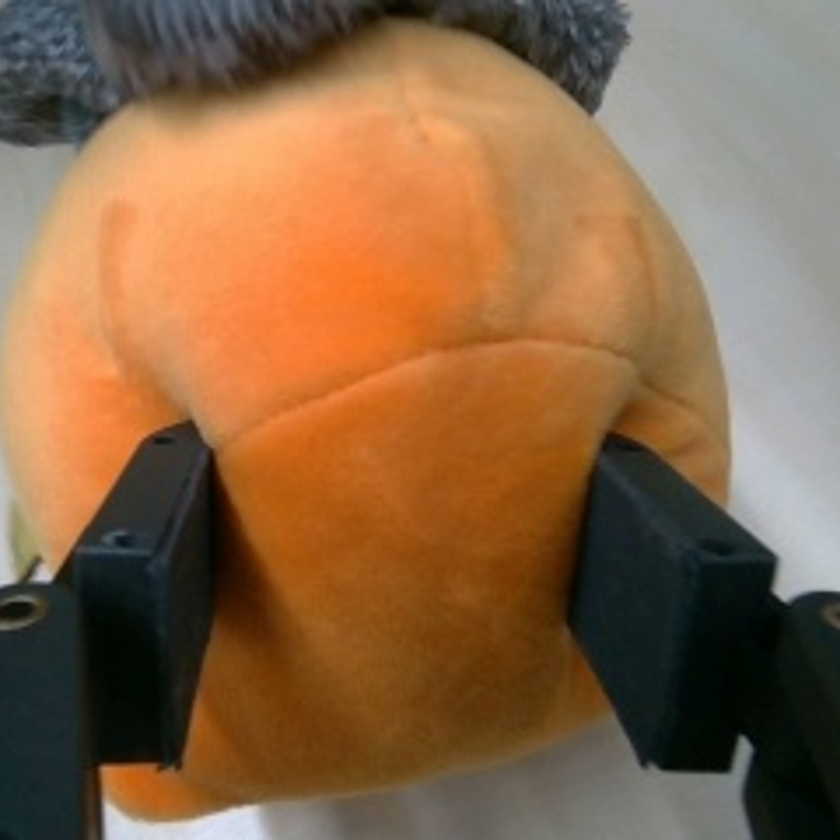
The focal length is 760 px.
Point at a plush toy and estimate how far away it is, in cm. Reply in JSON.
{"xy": [376, 351], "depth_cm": 8.1}
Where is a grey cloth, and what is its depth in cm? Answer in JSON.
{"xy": [271, 43], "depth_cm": 9.1}
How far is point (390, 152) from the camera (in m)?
0.08
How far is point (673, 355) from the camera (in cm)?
9.6
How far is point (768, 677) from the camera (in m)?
0.07
